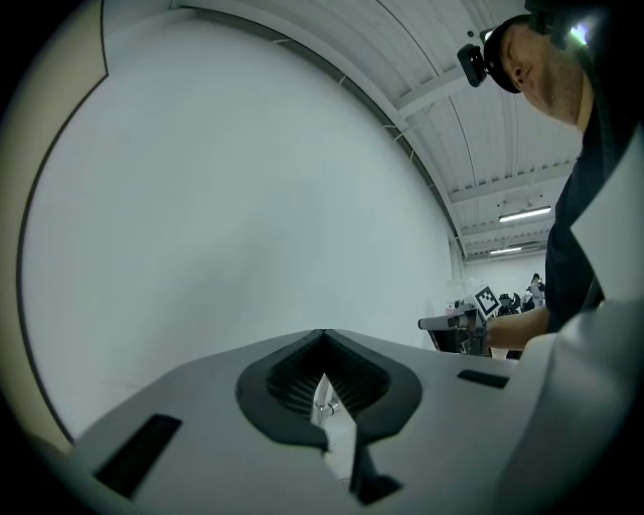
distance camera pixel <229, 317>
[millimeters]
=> ~304 mm
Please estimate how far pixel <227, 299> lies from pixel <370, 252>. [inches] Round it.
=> ~23 in
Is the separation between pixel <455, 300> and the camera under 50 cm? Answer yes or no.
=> no
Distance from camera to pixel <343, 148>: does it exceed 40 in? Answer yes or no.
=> no
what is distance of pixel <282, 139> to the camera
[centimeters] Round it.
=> ~45 cm
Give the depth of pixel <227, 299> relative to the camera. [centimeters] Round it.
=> ~31 cm
